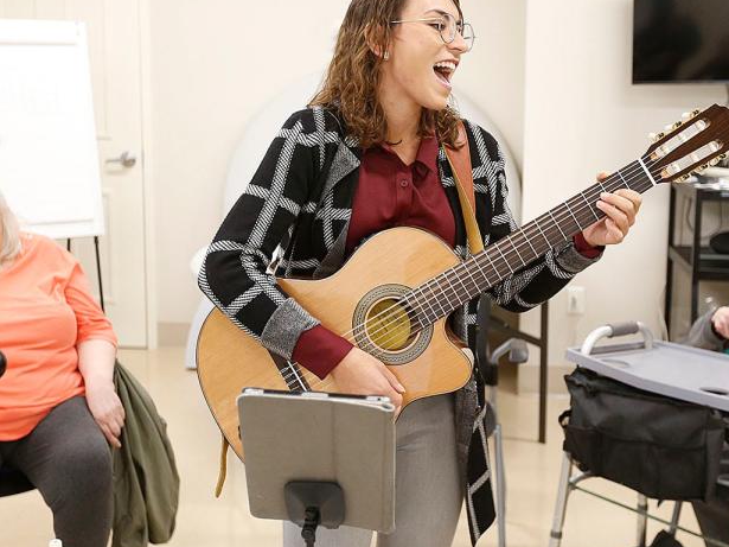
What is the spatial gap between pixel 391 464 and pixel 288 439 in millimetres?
101

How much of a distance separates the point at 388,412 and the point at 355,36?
750 mm

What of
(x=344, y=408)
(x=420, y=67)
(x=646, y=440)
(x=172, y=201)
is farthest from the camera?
(x=172, y=201)

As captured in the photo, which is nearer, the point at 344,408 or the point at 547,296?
the point at 344,408

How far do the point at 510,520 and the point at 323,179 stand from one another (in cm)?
191

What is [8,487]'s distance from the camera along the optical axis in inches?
95.4

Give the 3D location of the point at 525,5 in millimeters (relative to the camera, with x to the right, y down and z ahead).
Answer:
(740, -1229, 4816)

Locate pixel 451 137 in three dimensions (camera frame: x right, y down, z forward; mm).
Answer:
(132, -208, 1606)

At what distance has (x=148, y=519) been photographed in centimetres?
260

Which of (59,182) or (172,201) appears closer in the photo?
(59,182)

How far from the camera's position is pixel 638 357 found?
2.34m

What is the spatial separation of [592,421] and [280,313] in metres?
0.93

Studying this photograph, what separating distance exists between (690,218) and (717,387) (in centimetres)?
223

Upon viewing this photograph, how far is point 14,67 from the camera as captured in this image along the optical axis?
163 inches

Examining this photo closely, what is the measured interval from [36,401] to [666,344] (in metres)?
1.48

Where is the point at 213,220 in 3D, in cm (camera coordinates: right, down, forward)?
(-75, -26, 529)

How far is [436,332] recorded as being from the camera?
1622mm

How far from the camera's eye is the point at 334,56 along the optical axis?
159 centimetres

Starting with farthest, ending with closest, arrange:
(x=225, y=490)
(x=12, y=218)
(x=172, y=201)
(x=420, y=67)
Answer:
(x=172, y=201) > (x=225, y=490) > (x=12, y=218) > (x=420, y=67)

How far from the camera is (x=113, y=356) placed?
2.61 meters

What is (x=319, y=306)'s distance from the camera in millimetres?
1624

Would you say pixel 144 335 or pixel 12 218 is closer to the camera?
pixel 12 218

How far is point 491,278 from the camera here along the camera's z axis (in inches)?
62.9
